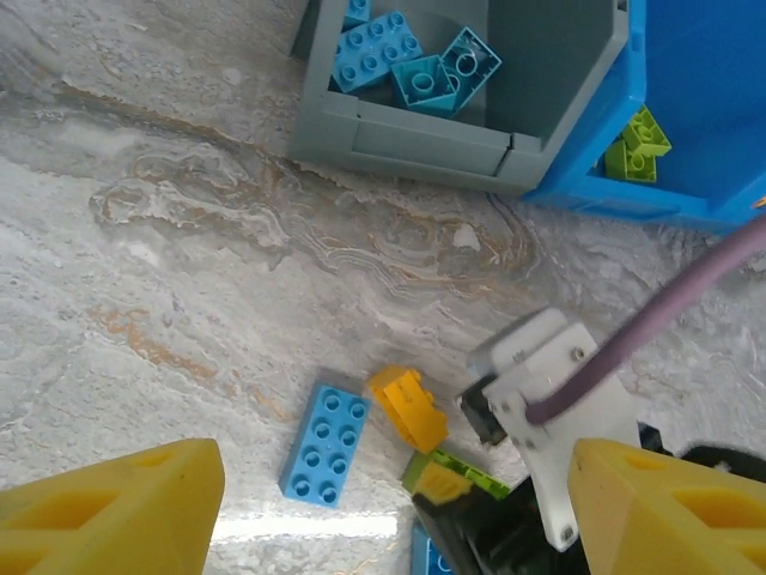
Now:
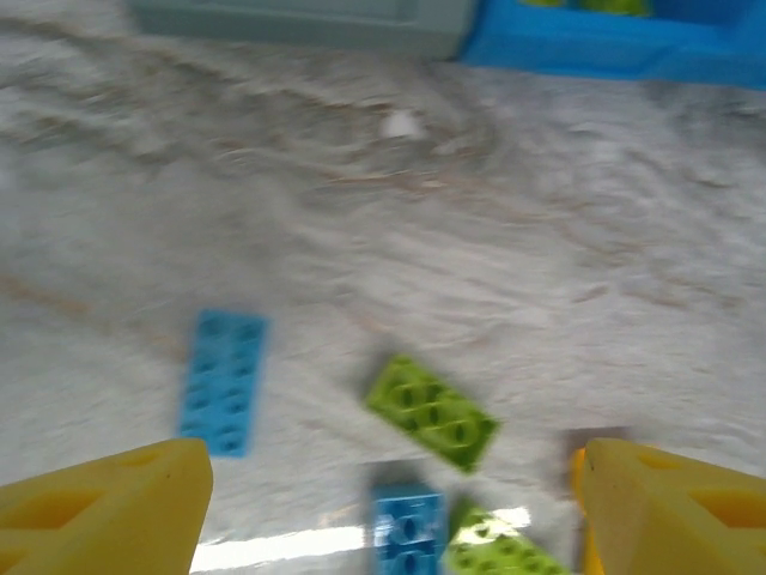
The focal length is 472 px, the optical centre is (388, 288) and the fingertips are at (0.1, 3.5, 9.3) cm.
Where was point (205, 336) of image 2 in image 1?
[322, 407]
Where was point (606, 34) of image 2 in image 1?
[634, 199]
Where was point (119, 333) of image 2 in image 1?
[238, 395]
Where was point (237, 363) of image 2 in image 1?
[347, 433]
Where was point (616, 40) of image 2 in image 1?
[640, 204]
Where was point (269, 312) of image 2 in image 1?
[356, 384]
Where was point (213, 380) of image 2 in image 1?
[326, 445]
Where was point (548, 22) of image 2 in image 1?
[596, 188]
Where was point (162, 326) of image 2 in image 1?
[271, 391]
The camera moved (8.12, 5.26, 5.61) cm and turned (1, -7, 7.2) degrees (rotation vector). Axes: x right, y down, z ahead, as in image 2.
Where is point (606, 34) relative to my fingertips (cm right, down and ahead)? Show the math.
Match in image 1: (634, 199)
Lens distortion: small
Corrected for the turn = (634, 199) rotated by (-1, 7, -7.2) degrees = (697, 165)
Shift in y = 165 - 34 = 131 px
Pixels from centre = 165 - 288 = -123 px
Depth = (focal length · move down - pixels from centre · move ahead) / shift = (472 · 5.26 - (-123) · 5.61) / 131 = (2482.72 - (-690.03)) / 131 = 3172.75 / 131 = 24.2 cm
Right of the camera ≈ 11.3 cm
Down from the camera ≈ -13.2 cm
From the fingertips = (right, down, depth) - fingertips = (11.3, -13.2, 24.2) - (0.1, 3.5, 9.3) = (11.2, -16.7, 14.9) cm
Would the fingertips close on that exact spot? no
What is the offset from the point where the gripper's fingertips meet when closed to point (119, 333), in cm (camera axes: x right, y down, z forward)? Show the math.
Match in image 1: (238, 395)
Lens distortion: small
Corrected for the turn = (238, 395) rotated by (-1, 7, -7.2) degrees = (313, 414)
Shift in x = 313 - 119 = 194 px
Pixels from centre = 313 - 388 = -75 px
Depth = (focal length · move right - pixels from centre · move ahead) / shift = (472 · 8.12 - (-75) · 5.61) / 194 = (3832.64 - (-420.75)) / 194 = 4253.39 / 194 = 21.9 cm
Right of the camera ≈ -12.7 cm
Down from the camera ≈ 2.1 cm
From the fingertips = (right, down, depth) - fingertips = (-12.7, 2.1, 21.9) - (0.1, 3.5, 9.3) = (-12.8, -1.4, 12.6) cm
Would the fingertips close on that exact spot? no
